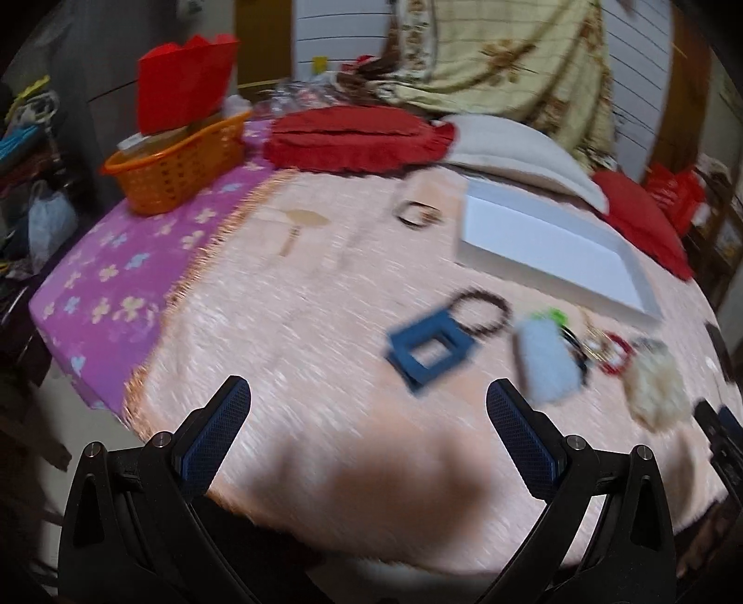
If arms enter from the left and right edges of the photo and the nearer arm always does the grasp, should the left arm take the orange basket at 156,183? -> yes
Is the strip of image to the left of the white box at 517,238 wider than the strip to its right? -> yes
